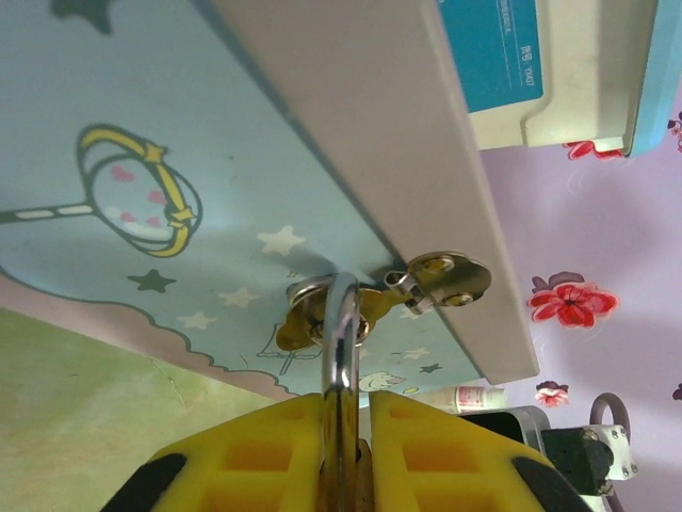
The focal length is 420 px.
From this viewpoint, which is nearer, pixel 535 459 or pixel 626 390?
pixel 535 459

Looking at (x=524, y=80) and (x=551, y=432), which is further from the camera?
(x=524, y=80)

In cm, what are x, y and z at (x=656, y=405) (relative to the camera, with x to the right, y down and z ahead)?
(42.1, 20.0, 55.2)

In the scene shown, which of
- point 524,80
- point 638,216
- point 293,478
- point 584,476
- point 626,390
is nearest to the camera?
point 293,478

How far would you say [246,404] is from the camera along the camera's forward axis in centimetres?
16.0

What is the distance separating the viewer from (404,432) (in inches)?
2.81

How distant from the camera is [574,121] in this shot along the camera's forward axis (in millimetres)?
271

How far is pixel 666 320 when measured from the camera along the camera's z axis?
574 millimetres

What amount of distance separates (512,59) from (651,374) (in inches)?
21.01

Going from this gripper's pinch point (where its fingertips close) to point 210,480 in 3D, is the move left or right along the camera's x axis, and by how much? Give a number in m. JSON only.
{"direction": "left", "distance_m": 0.019}

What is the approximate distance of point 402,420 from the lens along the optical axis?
0.076 meters

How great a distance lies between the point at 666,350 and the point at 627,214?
20.2 cm

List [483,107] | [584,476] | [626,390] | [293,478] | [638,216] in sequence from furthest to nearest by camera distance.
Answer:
[638,216] → [626,390] → [483,107] → [584,476] → [293,478]

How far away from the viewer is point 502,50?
0.780 feet

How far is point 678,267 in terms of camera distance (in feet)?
1.917

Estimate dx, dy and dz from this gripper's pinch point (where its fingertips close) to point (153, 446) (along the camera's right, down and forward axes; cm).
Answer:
(-5.6, 2.6, 2.7)

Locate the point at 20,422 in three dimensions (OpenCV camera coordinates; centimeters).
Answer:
(-7.2, 3.8, 9.3)

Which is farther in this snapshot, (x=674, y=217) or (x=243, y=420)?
(x=674, y=217)

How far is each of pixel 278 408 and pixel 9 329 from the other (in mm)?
65

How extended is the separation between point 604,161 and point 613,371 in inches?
12.88

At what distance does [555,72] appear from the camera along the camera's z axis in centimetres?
24.3

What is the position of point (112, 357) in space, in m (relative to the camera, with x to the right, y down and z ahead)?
(-0.063, 0.028, 0.114)

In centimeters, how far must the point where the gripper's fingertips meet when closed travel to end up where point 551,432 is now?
11.7

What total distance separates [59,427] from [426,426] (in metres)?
0.088

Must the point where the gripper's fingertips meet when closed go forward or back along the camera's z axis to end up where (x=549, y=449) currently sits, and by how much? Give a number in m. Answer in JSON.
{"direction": "forward", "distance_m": 0.069}

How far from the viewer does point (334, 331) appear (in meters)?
0.065

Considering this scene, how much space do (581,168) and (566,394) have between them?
35.8 cm
